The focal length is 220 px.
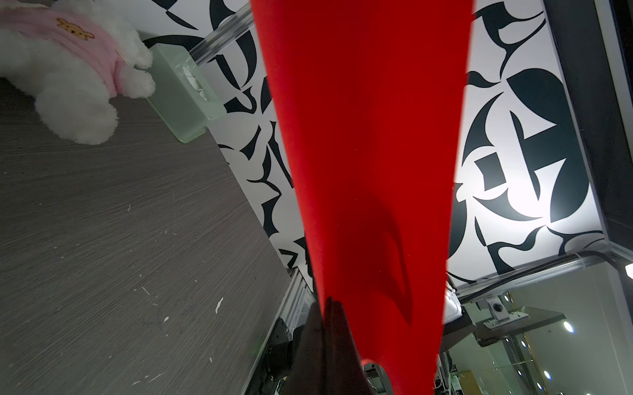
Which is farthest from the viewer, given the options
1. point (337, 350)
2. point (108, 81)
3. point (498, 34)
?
point (498, 34)

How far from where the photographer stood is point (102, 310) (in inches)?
12.10

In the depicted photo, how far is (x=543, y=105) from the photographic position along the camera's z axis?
60.3cm

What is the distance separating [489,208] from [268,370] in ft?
2.432

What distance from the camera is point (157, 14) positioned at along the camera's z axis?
1.697 feet

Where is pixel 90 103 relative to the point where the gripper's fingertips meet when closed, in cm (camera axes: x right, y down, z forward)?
(-30.4, -15.6, 19.2)

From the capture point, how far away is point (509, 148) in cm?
63.9

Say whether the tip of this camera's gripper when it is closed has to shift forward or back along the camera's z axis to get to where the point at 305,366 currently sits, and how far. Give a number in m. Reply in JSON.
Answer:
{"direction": "back", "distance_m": 0.032}

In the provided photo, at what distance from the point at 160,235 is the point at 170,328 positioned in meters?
0.156

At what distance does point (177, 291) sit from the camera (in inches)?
16.20

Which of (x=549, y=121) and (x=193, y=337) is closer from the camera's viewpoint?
(x=193, y=337)

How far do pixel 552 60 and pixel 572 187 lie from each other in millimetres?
339

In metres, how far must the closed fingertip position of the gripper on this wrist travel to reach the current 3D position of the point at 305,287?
0.816

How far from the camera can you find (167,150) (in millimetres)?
518

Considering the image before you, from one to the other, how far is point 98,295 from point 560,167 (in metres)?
1.062

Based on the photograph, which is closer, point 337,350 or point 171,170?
point 337,350

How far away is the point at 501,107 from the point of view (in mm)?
620

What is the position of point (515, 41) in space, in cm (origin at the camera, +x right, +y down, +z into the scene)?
(51.0, -37.1, 58.3)

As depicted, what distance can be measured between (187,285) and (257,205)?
39.4cm

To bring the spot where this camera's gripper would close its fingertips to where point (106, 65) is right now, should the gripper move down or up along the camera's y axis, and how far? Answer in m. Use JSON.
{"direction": "up", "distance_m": 0.242}

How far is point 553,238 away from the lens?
67.0cm

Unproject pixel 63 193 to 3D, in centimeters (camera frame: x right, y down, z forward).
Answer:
(-37.6, 0.4, 31.8)

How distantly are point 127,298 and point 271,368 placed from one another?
33.8cm

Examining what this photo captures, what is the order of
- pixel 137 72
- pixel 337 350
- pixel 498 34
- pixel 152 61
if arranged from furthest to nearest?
1. pixel 498 34
2. pixel 152 61
3. pixel 137 72
4. pixel 337 350

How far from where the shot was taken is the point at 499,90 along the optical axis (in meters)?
0.612

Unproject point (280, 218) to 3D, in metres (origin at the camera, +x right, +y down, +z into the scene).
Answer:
(-0.153, 0.096, 0.804)

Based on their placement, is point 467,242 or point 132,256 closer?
point 132,256
